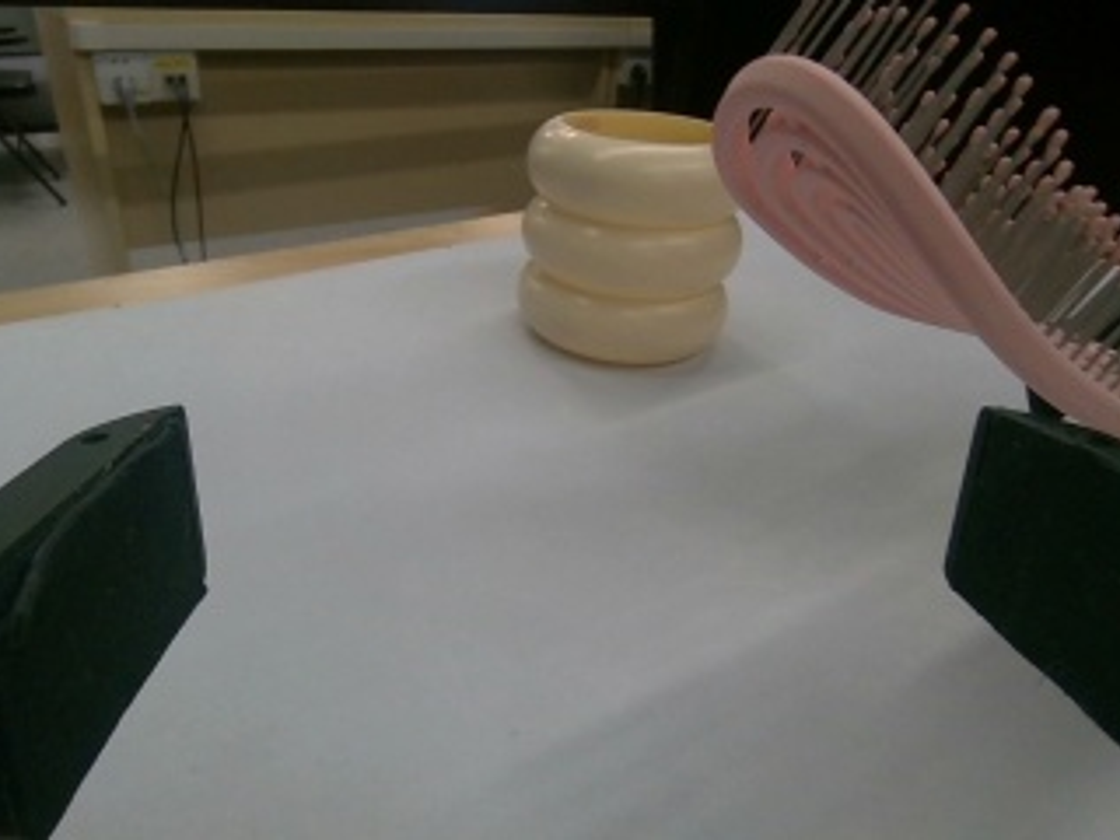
How wide must the gripper open to fit around the cup? (Unit: cm) Just the number. 9.8
The cup — depth? (Unit: cm) Just the number. 32.4
How much distance separates the camera from the hairbrush? (Unit: cm) Just the number. 12.0
